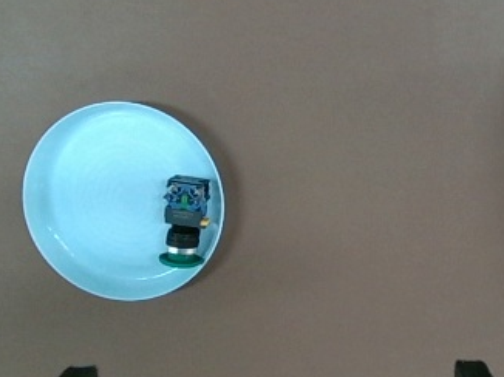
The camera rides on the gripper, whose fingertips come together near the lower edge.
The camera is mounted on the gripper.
Figure out whether the light blue plate at pixel (99, 170) lies left or right of the hand.
(A) right (B) left
B
Approach-axis distance from fingertips to the light blue plate at pixel (99, 170), please.
(A) 9.0 inches (B) 15.4 inches
B
